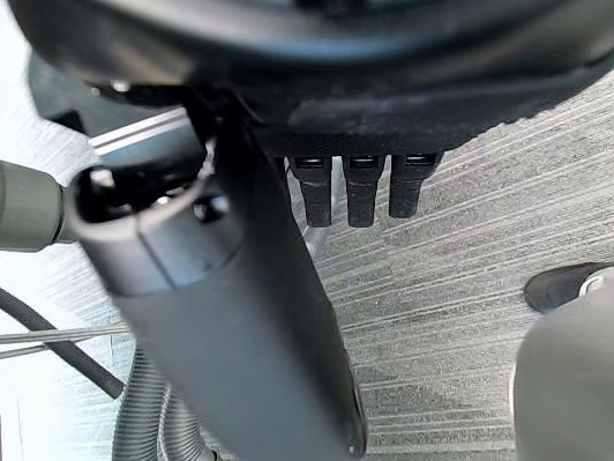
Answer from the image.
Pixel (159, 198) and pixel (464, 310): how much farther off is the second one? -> 20.3 in.
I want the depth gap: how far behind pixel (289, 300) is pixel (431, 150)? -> 1.0 in.
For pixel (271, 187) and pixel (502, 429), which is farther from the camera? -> Pixel (502, 429).
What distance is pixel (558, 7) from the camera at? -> 1.7 in.
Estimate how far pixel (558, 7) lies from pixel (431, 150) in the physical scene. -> 1.9 in.
